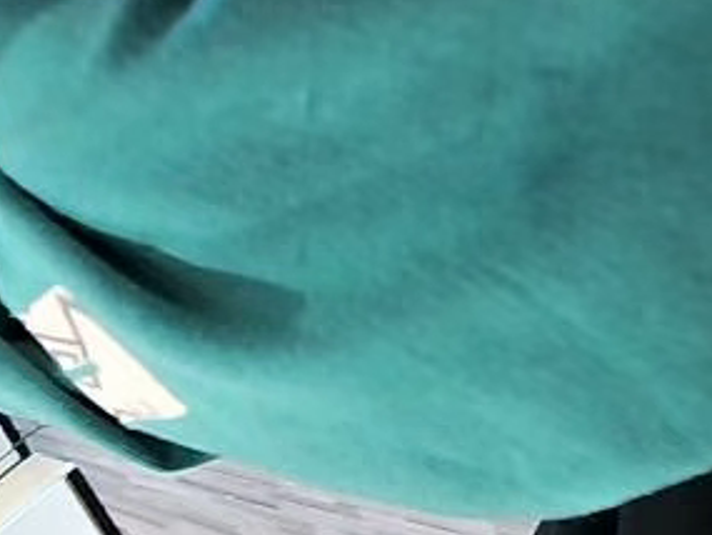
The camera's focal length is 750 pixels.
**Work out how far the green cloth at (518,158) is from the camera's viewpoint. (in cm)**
~6.3 cm

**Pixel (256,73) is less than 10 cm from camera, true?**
yes

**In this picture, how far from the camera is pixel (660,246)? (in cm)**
~6.2 cm

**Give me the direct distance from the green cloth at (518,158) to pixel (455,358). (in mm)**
~19 mm

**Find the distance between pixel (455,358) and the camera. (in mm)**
~70 mm

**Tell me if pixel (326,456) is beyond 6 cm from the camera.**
yes

